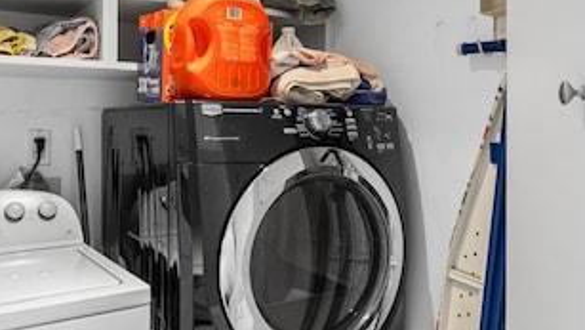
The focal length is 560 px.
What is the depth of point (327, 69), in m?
1.81
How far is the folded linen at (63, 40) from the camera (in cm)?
174.5
